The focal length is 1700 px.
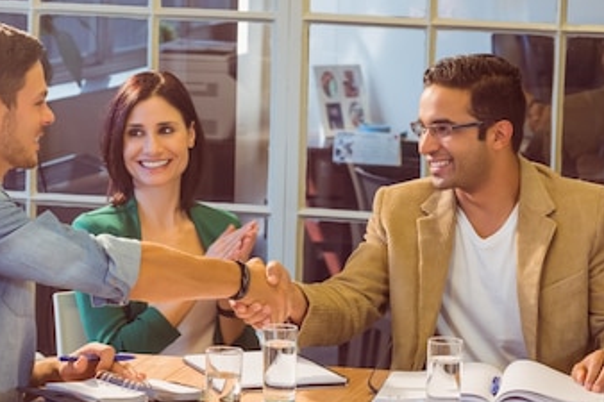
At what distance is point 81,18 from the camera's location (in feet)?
14.8

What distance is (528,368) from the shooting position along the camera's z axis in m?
3.24

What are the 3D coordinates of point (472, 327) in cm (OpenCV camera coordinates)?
(38, 28, 374)

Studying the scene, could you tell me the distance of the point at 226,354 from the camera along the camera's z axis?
290 centimetres

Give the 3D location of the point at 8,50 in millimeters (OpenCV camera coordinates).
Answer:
(-566, -289, 3293)

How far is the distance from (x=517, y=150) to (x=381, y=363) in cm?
92

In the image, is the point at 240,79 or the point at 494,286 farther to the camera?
the point at 240,79

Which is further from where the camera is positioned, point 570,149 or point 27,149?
point 570,149

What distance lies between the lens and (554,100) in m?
4.28

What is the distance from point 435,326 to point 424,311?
4 cm

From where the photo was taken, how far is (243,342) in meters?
3.93

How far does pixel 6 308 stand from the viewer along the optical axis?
10.2 feet

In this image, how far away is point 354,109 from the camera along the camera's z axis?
173 inches

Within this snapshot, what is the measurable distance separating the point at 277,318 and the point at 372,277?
1.02 ft

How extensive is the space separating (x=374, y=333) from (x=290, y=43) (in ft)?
2.70

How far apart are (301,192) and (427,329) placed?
860 millimetres

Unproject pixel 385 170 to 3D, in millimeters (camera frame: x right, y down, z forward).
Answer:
(216, -79, 4418)

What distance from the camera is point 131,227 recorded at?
4002 mm

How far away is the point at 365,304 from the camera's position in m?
3.72

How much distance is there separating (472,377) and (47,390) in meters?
0.80

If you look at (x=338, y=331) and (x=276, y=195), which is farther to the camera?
(x=276, y=195)
